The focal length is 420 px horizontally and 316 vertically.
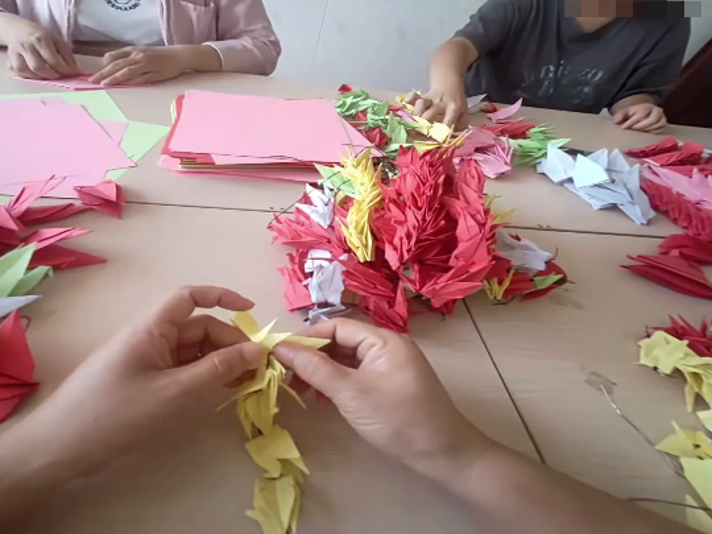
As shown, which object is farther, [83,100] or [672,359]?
[83,100]

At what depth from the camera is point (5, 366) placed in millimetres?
225

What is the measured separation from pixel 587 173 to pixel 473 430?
0.52m

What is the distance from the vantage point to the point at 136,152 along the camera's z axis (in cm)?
44.5

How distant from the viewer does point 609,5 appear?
0.76 m

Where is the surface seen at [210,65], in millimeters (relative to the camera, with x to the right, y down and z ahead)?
(-251, -458, 651)

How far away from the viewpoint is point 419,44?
65.03 inches

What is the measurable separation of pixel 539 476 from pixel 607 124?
980 mm

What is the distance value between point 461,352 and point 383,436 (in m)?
0.15

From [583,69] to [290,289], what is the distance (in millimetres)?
1088

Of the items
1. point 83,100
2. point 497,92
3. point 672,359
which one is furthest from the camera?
point 497,92

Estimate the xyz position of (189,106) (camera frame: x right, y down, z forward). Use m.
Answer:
(-0.221, -0.282, 0.505)

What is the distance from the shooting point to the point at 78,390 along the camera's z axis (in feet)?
0.59

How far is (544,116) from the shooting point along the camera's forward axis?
2.891ft

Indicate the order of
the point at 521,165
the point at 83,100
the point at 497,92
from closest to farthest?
the point at 83,100, the point at 521,165, the point at 497,92

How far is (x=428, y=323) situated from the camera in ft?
1.17

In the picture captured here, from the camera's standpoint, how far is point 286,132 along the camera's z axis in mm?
502

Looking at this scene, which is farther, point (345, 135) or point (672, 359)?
point (345, 135)

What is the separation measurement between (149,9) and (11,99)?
1.071 ft

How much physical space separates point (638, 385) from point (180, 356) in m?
0.35

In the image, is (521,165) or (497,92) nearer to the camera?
(521,165)

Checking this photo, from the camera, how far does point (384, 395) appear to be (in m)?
0.22

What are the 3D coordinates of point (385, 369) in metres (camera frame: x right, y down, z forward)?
(0.014, 0.070, 0.229)
